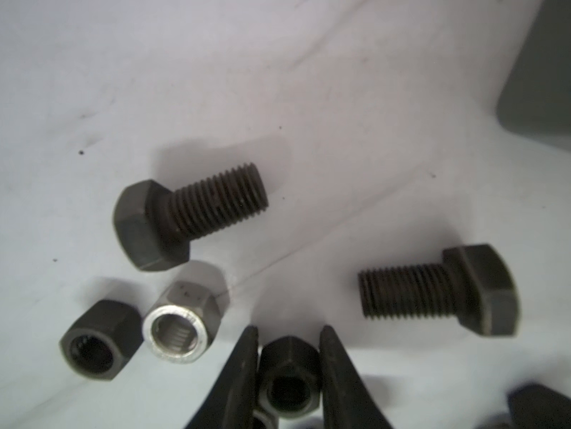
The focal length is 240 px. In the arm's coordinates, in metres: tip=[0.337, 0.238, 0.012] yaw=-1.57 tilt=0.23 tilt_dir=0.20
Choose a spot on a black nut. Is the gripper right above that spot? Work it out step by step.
Black nut: at (289, 383)
Going straight down, the gripper lands at: (288, 344)
Gap right in the picture ≈ 0.001 m
Gap up in the picture ≈ -0.007 m
Picture right, in the arm's axes = (cos(yaw), sin(yaw)) = (cos(-1.57), sin(-1.57)) = (0.001, -1.000)
Picture up, in the arm's axes = (-sin(yaw), cos(yaw)) = (1.000, 0.001)
Move = gap right * picture right + gap up * picture up = 0.001 * (0.001, -1.000) + (-0.007) * (1.000, 0.001) = (-0.007, -0.001) m
New position = tip + move = (0.337, 0.238) + (-0.007, -0.001) = (0.330, 0.237) m
Length of the move = sqrt((-0.007)^2 + (-0.001)^2) = 0.007 m
Lined up (within 0.02 m)? 0.007 < 0.02, so yes
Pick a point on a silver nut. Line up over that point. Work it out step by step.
Silver nut: at (182, 323)
Going straight down, the gripper lands at: (288, 344)
Gap right in the picture ≈ -0.039 m
Gap up in the picture ≈ 0.011 m
Picture right, in the arm's axes = (cos(yaw), sin(yaw)) = (cos(-1.57), sin(-1.57)) = (0.001, -1.000)
Picture up, in the arm's axes = (-sin(yaw), cos(yaw)) = (1.000, 0.001)
Move = gap right * picture right + gap up * picture up = -0.039 * (0.001, -1.000) + 0.011 * (1.000, 0.001) = (0.011, 0.039) m
New position = tip + move = (0.337, 0.238) + (0.011, 0.039) = (0.348, 0.277) m
Length of the move = sqrt(0.011^2 + 0.039^2) = 0.041 m
Lined up to begin with (within 0.02 m)? 0.041 >= 0.02, so no
